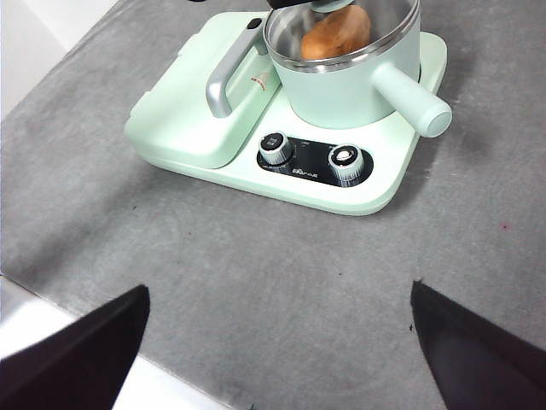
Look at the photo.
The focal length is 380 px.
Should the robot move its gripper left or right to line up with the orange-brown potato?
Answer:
right
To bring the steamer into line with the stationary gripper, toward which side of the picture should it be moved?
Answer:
left
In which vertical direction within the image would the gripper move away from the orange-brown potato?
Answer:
down
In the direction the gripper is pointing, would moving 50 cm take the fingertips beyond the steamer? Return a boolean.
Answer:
true
